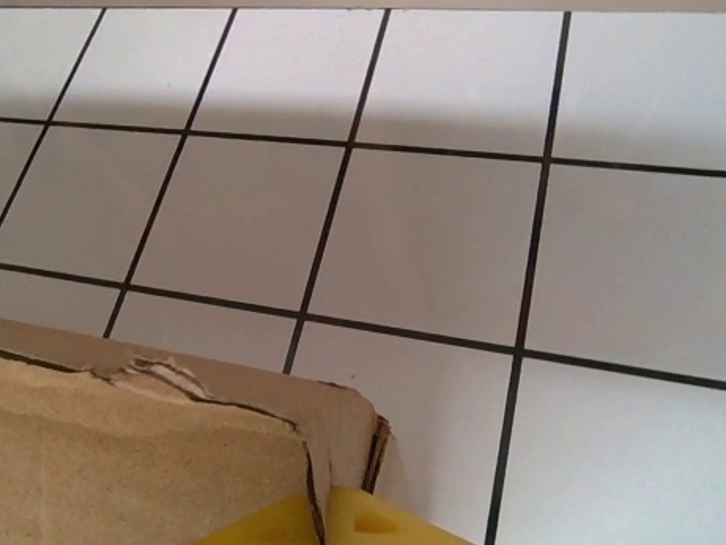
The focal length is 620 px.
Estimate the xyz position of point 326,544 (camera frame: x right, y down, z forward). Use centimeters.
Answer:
(-0.4, 3.2, 7.2)

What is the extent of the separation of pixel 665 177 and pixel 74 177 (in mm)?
315

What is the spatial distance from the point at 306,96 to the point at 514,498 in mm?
236

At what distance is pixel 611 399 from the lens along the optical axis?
0.849ft

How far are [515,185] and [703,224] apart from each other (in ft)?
0.269

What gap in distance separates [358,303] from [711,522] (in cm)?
16.3

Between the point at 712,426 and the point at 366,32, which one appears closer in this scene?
the point at 712,426

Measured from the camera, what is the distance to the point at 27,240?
343 millimetres

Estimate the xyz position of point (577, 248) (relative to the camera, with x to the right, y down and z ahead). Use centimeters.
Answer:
(9.6, -1.1, 29.1)

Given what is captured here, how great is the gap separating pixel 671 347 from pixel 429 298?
0.333ft

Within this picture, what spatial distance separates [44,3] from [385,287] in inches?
13.40

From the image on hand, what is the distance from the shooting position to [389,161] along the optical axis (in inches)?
12.88

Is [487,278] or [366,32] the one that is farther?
[366,32]

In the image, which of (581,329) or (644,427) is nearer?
(644,427)

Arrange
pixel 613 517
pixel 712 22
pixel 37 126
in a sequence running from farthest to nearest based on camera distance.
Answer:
pixel 37 126
pixel 712 22
pixel 613 517

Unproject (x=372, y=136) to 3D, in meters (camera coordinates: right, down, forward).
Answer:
(0.004, -0.072, 0.336)

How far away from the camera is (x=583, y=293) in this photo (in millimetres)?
280

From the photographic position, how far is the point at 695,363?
26.1cm

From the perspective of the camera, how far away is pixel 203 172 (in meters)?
0.344

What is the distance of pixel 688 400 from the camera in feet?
0.835

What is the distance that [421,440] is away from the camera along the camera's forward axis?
262 millimetres

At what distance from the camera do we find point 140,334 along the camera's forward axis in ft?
0.999

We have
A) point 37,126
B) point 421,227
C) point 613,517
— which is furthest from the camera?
point 37,126
